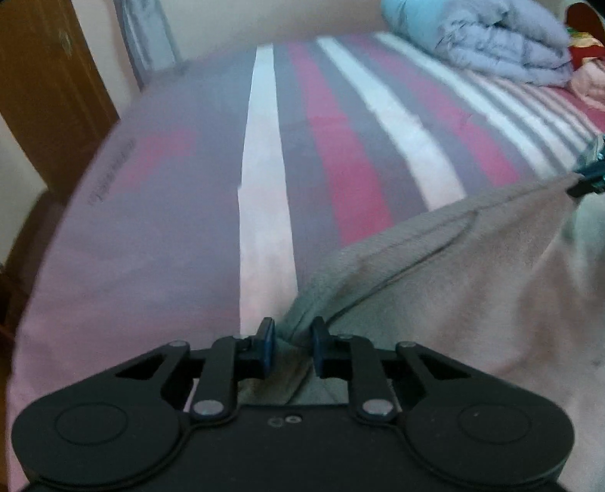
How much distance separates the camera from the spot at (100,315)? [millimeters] 259 millimeters
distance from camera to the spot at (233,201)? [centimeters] 33 centimeters
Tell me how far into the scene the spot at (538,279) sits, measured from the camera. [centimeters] 19 centimeters
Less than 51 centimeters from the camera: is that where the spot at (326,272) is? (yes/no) Yes
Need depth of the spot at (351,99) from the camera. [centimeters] 47 centimeters
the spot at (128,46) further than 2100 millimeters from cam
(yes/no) No
